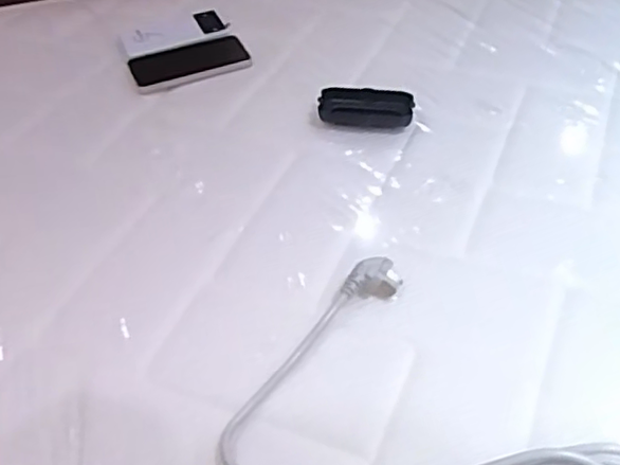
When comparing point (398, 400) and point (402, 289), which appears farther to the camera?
point (402, 289)

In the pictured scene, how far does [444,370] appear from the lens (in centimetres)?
55.9

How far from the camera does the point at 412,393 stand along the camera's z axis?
0.546 m

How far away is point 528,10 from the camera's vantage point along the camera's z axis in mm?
943

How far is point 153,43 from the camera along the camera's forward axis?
914 mm

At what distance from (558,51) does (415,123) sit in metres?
0.281

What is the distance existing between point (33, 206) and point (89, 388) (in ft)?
0.850

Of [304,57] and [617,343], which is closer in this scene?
[617,343]

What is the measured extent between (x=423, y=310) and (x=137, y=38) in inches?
23.05

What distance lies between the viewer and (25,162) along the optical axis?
0.776m

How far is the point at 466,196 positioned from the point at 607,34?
400mm

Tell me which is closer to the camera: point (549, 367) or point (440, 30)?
point (549, 367)

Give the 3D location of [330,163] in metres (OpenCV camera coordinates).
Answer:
(0.024, -0.079, 0.735)

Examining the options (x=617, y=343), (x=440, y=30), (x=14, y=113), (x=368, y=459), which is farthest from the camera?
(x=440, y=30)

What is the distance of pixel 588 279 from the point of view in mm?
608

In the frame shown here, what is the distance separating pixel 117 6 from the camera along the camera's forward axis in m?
1.051

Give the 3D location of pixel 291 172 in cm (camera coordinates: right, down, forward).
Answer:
(-2.0, -6.9, 73.1)

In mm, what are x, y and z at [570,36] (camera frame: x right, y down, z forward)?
(374, -280, 884)

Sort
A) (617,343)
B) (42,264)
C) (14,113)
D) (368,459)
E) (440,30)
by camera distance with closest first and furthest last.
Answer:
(368,459)
(617,343)
(42,264)
(14,113)
(440,30)

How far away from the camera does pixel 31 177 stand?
0.760m

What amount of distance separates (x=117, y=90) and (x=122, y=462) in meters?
0.508

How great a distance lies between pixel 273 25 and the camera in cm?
99.2

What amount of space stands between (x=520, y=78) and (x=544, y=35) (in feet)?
0.396
